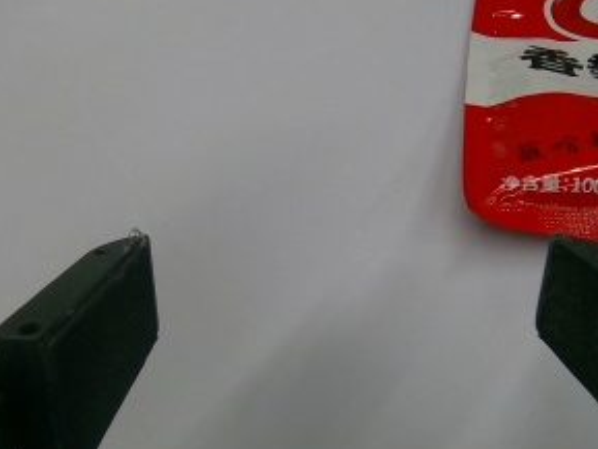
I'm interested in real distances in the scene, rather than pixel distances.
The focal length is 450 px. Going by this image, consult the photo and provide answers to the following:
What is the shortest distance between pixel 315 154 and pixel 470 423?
0.116 meters

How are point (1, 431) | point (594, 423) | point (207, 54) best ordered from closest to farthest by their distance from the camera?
point (1, 431)
point (594, 423)
point (207, 54)

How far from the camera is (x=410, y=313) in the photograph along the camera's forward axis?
14.8 cm

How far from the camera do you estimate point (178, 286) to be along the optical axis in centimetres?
16.3

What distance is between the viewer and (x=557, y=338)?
8.9 cm

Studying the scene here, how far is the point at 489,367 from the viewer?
0.136m

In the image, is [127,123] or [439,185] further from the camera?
[127,123]

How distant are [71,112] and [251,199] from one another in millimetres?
113

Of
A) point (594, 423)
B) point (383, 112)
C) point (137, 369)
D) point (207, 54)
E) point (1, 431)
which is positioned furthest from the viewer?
point (207, 54)

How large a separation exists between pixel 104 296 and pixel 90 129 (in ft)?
0.548

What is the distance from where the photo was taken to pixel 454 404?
0.430 feet

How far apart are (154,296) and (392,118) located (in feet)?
0.462

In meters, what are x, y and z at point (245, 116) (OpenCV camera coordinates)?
(-0.025, -0.050, 0.208)

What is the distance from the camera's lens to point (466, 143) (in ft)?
0.555

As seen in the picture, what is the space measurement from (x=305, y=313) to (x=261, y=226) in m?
0.040

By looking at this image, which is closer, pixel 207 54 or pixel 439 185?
pixel 439 185

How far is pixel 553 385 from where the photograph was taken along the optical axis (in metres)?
0.131

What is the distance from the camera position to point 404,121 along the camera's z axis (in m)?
0.197

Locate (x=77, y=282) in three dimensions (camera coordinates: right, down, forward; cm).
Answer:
(-3.7, 1.0, 7.5)

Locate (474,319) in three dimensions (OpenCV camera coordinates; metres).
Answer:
(0.057, 0.031, 0.145)

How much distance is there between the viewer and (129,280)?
82mm

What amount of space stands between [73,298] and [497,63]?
20.4cm

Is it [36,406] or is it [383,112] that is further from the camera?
[383,112]
